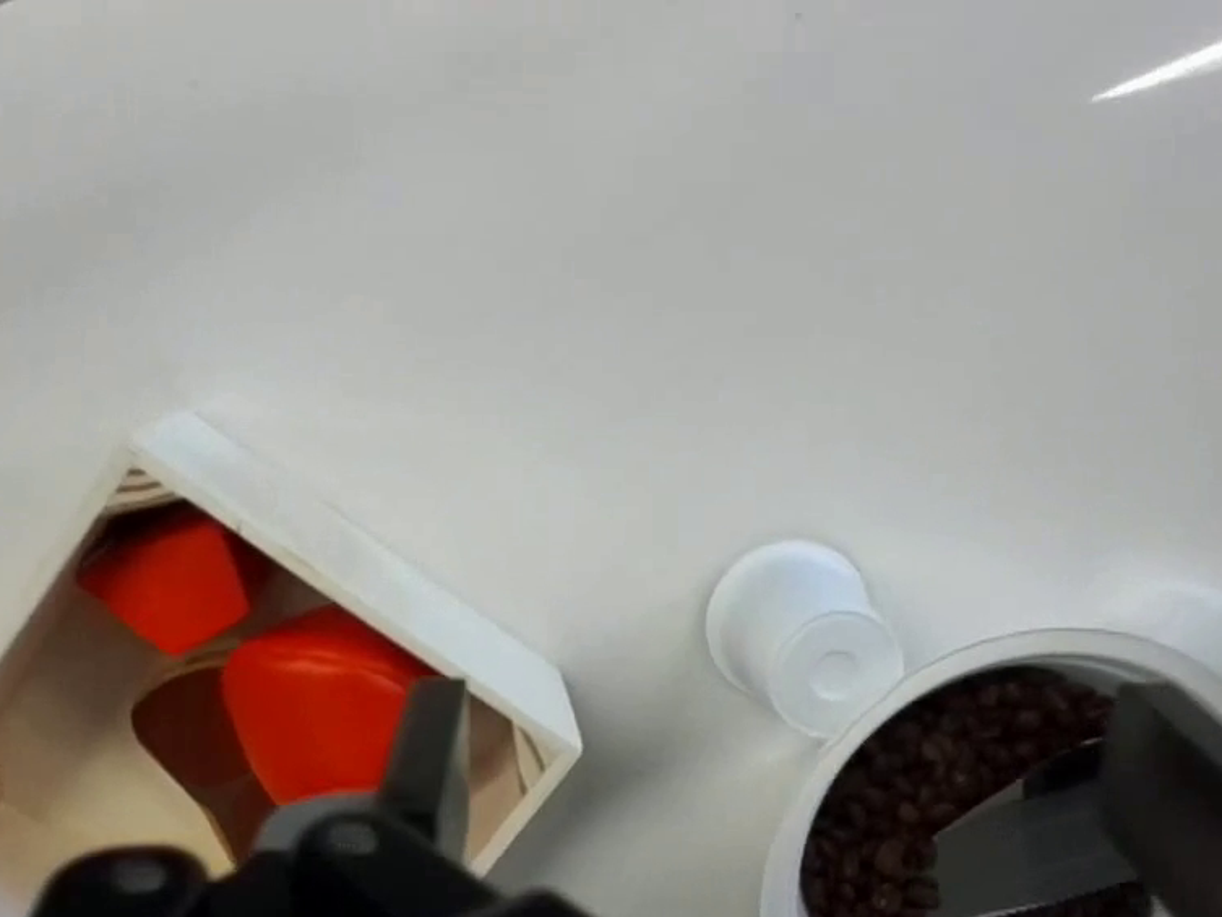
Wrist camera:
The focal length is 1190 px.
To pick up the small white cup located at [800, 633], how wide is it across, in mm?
48

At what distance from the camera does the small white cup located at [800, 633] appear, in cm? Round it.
31

